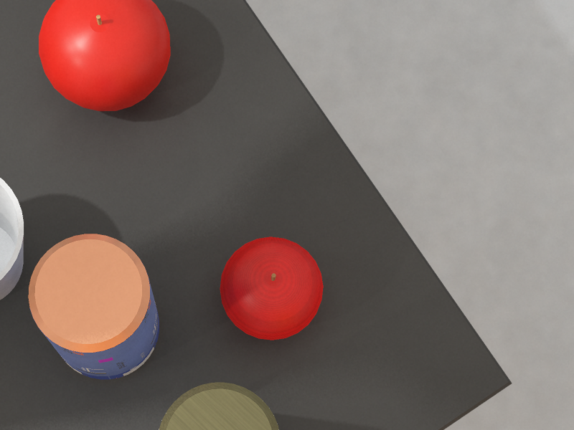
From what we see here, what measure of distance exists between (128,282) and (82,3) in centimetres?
19.2

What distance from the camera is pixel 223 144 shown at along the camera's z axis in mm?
906

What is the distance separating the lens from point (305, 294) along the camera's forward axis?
831 millimetres

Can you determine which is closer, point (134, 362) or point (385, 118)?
point (134, 362)

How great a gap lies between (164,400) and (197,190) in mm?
136

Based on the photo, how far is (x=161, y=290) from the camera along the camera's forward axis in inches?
34.68

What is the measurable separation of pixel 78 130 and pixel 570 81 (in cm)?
90.4

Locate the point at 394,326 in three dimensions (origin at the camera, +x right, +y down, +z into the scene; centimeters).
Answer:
(6.8, 7.1, 88.2)

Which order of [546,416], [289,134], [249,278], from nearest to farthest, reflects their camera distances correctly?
1. [249,278]
2. [289,134]
3. [546,416]

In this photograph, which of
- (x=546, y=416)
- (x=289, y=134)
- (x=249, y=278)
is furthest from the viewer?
(x=546, y=416)

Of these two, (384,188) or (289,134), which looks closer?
(289,134)

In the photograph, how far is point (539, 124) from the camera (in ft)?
5.419

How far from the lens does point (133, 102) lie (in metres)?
0.873

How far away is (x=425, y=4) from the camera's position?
5.520ft

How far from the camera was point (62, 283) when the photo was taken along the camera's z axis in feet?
2.479

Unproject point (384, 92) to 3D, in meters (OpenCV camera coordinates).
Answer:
(0.116, -0.145, 1.653)

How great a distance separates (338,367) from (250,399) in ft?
0.456

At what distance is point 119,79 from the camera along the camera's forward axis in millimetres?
848

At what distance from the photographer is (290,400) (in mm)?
867

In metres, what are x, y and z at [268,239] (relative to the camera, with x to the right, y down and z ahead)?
(-0.011, 0.015, 0.847)

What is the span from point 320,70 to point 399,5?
0.128m

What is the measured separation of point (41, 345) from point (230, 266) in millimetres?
132
